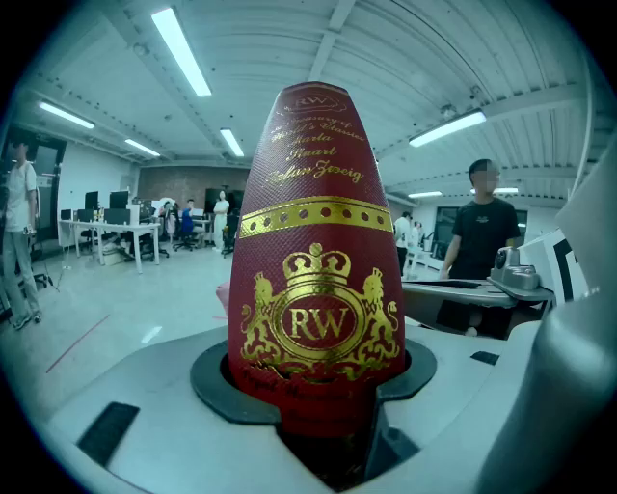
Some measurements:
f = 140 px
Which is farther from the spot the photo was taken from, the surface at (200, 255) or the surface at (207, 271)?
surface at (200, 255)
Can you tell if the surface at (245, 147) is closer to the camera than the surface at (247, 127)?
No
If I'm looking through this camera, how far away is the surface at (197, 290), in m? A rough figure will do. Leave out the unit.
1.6
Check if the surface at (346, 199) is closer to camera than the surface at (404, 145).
Yes
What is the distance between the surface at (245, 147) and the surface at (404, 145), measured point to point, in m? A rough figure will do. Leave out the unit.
3.7
